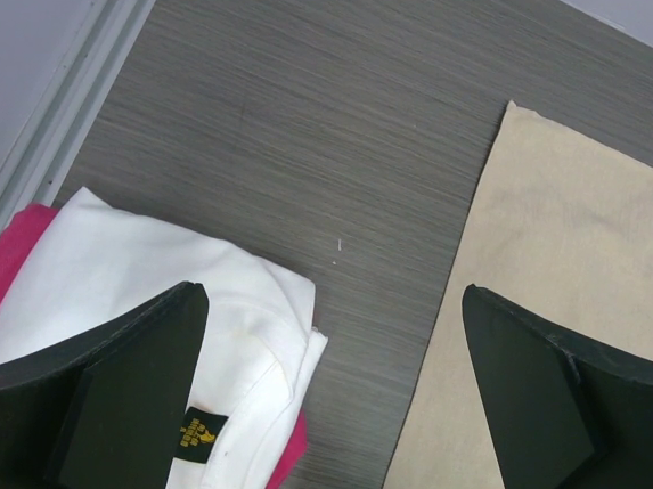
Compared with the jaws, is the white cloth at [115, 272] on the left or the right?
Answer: Pretty sure it's left.
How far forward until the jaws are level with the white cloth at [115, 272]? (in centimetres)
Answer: I'd say 11.1cm.
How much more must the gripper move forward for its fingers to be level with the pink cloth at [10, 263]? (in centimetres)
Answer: Roughly 11.5cm.
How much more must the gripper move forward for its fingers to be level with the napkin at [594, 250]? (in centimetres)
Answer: Roughly 21.1cm ahead of the tips.
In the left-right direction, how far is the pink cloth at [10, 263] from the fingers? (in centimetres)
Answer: About 24.0cm left, I think.
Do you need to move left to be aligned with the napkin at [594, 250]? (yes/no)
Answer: No.
